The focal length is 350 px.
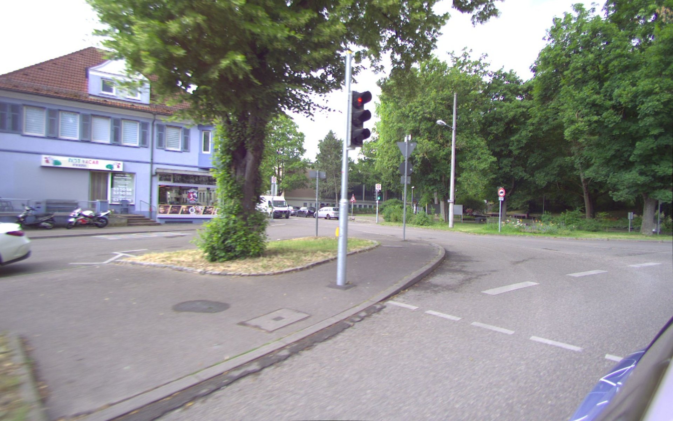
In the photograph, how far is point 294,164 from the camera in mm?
61496

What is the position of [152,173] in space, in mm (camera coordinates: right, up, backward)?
(-12096, 2127, -23481)

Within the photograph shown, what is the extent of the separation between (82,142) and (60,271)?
55.6ft

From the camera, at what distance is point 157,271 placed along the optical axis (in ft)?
24.0

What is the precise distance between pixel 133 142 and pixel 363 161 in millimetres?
54383

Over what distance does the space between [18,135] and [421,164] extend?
99.3 feet

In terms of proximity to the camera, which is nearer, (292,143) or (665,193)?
(665,193)

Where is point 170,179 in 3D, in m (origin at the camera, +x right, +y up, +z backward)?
(-11.14, 1.80, -24.07)

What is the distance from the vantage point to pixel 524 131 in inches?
1147

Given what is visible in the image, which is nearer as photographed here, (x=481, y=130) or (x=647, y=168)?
(x=647, y=168)

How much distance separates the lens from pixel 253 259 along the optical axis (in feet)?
26.5

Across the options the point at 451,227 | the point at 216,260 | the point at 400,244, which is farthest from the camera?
the point at 451,227

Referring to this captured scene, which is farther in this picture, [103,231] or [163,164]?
[163,164]

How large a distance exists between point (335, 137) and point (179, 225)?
37.4m

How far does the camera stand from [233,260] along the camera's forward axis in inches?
314

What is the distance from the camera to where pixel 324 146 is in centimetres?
5574

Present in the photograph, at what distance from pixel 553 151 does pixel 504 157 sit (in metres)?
4.70

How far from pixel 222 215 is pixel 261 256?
54.6 inches

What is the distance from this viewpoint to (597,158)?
22542 mm

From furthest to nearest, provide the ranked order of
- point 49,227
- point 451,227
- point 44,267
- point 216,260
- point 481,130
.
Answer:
point 481,130 → point 451,227 → point 49,227 → point 44,267 → point 216,260

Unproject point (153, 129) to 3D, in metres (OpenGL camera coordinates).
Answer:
(-12.04, 5.00, -23.46)

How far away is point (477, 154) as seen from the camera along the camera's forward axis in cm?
3163

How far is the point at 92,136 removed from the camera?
21792mm
